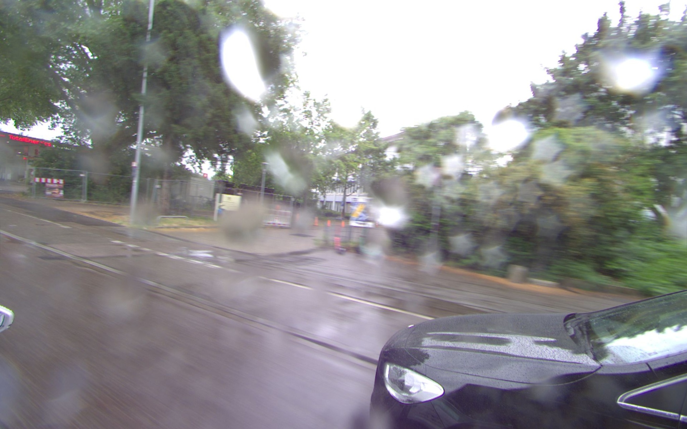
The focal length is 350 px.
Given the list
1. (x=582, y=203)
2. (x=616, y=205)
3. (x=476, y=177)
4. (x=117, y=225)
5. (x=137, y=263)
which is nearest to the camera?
(x=137, y=263)

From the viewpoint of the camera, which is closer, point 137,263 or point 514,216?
point 137,263

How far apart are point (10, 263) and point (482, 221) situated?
11167mm

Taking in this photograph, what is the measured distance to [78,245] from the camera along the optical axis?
31.3ft

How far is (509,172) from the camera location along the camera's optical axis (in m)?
10.3

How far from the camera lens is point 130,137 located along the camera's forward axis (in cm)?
2537

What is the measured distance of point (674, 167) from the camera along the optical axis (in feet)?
52.0

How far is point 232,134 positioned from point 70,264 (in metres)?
10.1

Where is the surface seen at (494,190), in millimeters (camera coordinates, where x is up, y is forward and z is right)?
(1007, 10895, 4615)

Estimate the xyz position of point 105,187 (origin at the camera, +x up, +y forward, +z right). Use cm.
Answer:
(244, 2463, -1673)

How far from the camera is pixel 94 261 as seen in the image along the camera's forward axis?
304 inches

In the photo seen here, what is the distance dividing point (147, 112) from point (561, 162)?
1768 cm

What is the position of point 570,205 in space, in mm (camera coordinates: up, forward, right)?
(468, 9298, 5927)

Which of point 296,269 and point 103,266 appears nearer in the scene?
point 103,266

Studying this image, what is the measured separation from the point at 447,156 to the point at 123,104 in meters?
16.5

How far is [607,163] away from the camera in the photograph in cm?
981

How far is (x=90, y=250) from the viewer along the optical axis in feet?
29.4

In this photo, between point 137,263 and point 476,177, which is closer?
point 137,263

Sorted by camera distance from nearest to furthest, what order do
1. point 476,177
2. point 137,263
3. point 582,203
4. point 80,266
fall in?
point 80,266, point 137,263, point 582,203, point 476,177

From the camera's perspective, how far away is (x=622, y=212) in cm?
1105

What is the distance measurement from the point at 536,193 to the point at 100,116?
27697 mm

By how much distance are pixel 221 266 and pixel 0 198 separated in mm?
21851

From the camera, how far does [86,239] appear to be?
34.5 feet
